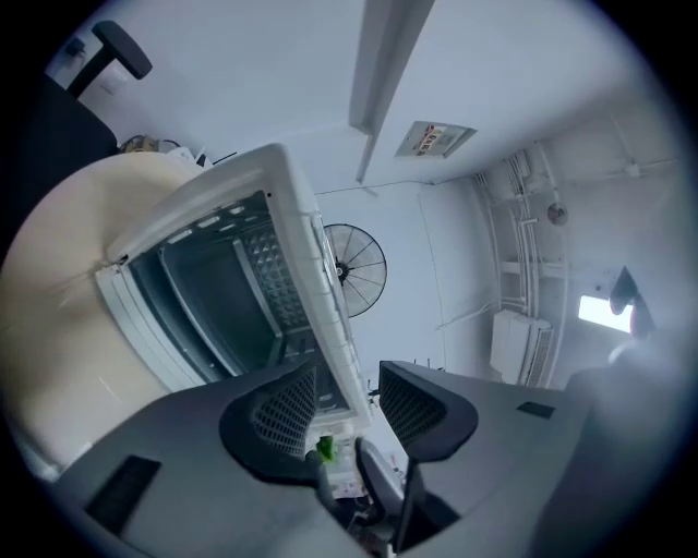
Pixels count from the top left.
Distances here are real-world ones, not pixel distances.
Point (301, 320) and point (251, 157): distance?
~42.9 cm

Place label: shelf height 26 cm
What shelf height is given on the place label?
26 cm

Give the 3D distance separating the spot at pixel (224, 289) and point (484, 174).
~272.7 cm

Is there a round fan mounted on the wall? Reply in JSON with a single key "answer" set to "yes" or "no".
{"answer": "yes"}

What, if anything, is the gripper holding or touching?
The gripper does not appear to be holding anything, as its jaws are open with a gap between them.

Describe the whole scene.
This is a wide fisheye view of a white-walled room, with the dark jaws of a gripper at the bottom. A white box-shaped appliance with an open front sits on a pale, light-coloured table, and part of a black chair is at the upper left. A round fan, an air conditioner, some pipes and a bright window or screen can be seen in the background.

